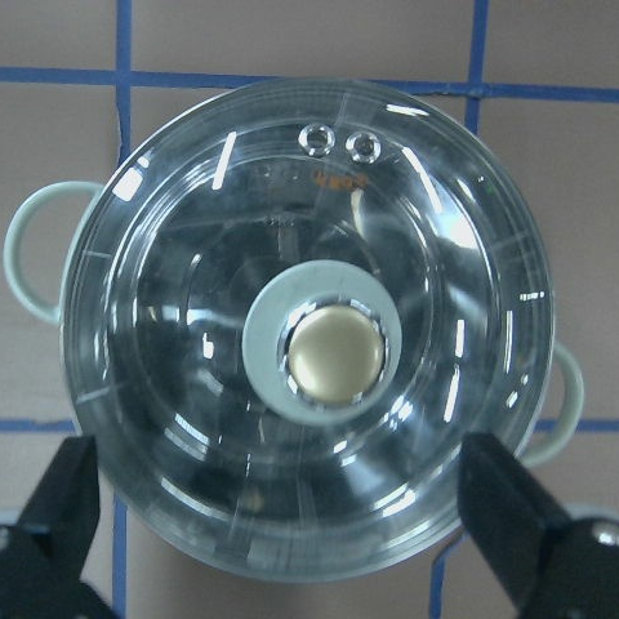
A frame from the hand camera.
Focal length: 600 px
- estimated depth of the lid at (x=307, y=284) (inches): 10
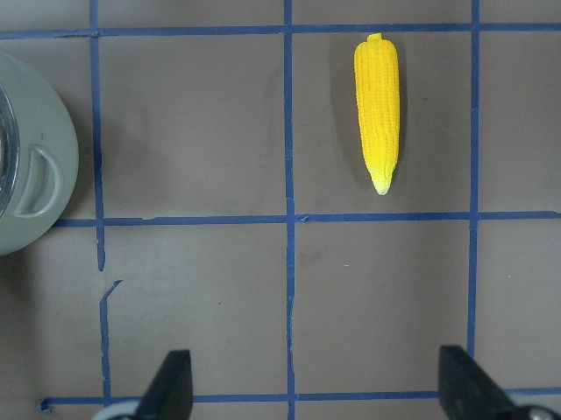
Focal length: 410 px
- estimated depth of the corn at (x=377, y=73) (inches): 19
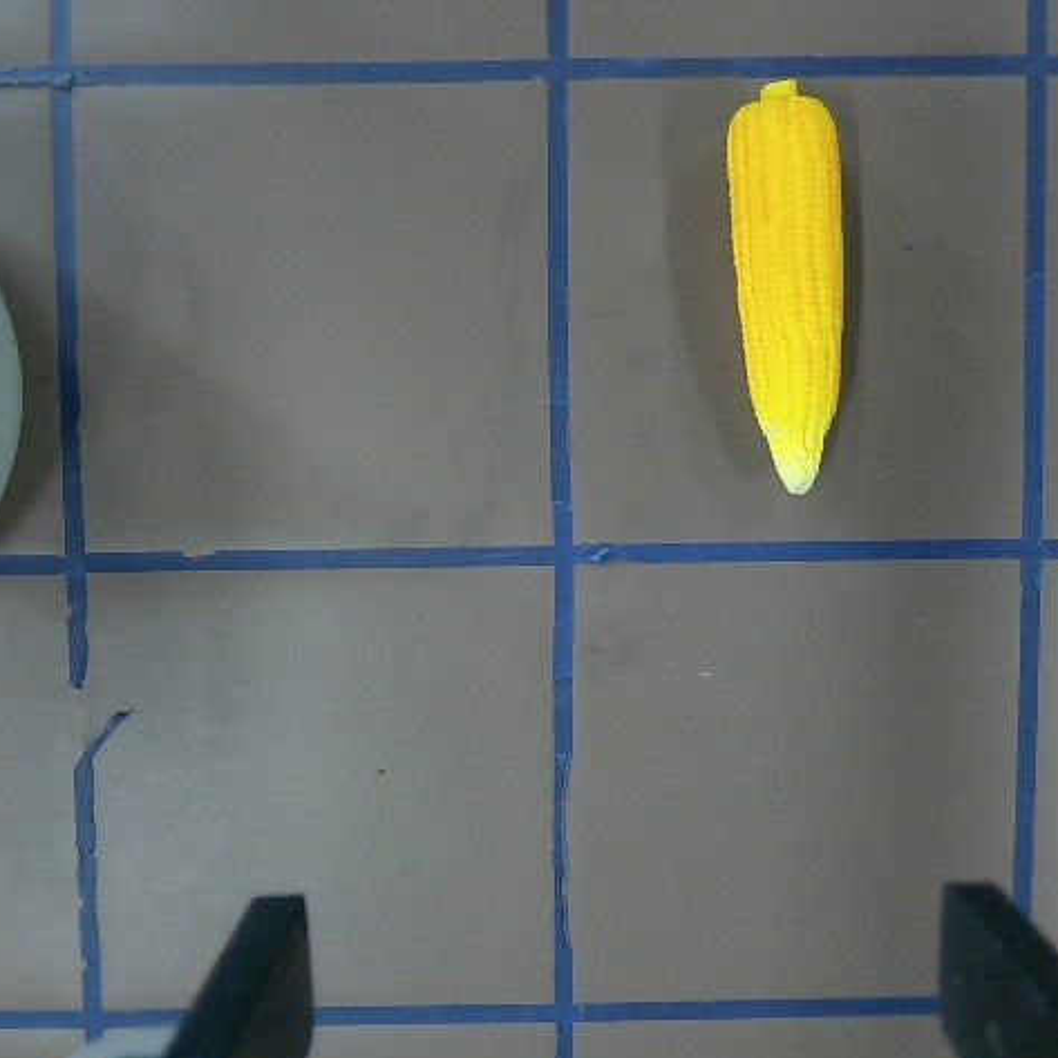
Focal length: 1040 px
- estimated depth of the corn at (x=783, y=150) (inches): 19
